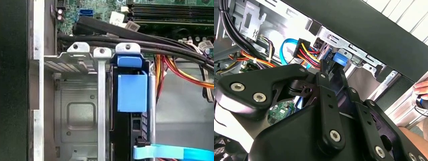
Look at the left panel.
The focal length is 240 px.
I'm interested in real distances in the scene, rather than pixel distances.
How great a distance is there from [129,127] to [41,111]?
6.2 centimetres

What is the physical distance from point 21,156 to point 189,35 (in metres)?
0.24

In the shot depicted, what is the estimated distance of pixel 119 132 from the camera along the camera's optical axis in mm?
169

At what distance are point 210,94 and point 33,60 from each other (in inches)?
7.88

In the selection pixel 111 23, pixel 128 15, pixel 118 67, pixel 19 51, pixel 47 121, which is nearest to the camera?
pixel 19 51

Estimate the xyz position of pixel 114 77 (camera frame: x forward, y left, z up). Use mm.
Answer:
(172, -5, 2)

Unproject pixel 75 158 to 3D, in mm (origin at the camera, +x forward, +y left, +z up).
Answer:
(312, 41, -102)

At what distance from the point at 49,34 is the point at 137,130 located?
6.34 inches

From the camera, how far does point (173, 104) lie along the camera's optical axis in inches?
12.74

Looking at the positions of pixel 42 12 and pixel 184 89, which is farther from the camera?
pixel 184 89

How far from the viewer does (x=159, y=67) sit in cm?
24.8

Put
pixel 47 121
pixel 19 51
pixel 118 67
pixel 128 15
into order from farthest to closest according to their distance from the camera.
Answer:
pixel 128 15, pixel 47 121, pixel 118 67, pixel 19 51

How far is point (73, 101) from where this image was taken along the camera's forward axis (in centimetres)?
32.0

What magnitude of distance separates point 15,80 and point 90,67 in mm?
108

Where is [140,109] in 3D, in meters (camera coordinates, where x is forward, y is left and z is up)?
(0.165, -0.024, -0.020)

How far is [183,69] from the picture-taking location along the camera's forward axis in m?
0.33

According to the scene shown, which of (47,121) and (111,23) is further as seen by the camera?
(47,121)

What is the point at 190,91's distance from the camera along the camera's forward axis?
326 mm

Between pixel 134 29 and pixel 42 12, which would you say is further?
pixel 134 29

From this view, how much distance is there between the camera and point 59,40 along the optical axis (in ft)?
0.96

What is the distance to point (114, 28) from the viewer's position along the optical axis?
0.24 m

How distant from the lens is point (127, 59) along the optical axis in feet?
0.53

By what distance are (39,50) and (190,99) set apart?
0.775 ft
